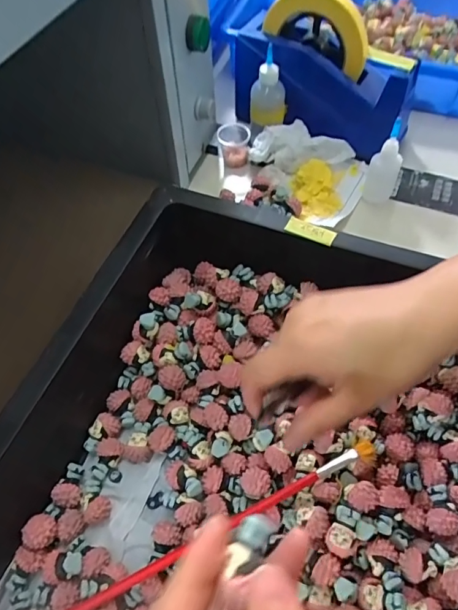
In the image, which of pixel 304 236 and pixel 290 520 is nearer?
pixel 290 520

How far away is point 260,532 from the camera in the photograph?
15.4 centimetres

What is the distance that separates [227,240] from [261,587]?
0.28m

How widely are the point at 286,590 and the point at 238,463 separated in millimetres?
177

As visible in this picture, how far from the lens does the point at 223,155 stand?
0.54 metres

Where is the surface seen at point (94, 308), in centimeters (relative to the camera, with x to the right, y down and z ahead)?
(-9.3, 0.3, 31.4)

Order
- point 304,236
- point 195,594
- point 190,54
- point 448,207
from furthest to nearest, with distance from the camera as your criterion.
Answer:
point 448,207 → point 190,54 → point 304,236 → point 195,594

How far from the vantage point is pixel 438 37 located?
640 millimetres

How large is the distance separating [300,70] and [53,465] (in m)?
0.47

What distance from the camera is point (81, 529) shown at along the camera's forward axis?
29.8 centimetres

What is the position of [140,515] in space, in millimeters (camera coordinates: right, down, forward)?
(-63, 151, 310)

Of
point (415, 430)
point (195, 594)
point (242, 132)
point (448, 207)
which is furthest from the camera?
point (242, 132)

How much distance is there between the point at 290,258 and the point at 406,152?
0.32 metres

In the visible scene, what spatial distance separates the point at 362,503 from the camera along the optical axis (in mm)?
270

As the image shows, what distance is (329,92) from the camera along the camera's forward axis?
0.51 metres

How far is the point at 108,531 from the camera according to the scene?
304 millimetres

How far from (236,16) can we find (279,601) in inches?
32.71

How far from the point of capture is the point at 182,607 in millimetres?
136

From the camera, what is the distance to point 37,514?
0.953 feet

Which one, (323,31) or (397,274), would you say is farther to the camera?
(323,31)

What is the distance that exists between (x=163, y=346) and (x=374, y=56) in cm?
38.2

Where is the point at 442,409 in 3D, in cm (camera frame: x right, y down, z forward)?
(14.5, 7.1, 28.9)
